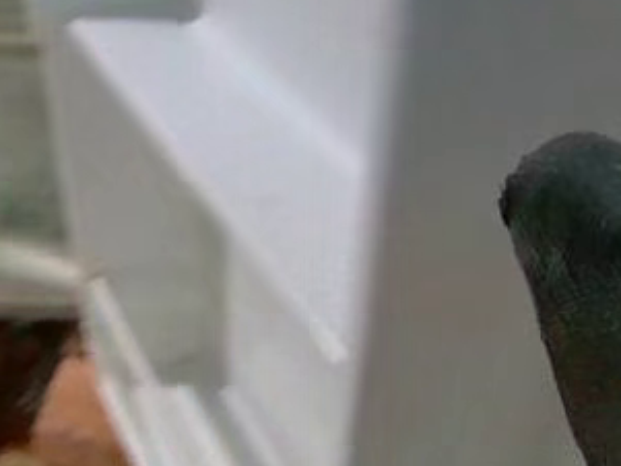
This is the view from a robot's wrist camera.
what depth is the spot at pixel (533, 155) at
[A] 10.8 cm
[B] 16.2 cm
A
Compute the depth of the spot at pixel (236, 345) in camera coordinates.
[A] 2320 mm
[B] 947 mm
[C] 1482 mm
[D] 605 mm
D
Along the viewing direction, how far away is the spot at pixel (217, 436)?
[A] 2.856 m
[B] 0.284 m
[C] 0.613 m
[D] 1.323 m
C
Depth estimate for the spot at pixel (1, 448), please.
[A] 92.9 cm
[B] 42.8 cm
A
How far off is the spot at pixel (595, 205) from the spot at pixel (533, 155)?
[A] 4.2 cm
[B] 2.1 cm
B
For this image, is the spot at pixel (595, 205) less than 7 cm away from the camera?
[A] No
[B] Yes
A
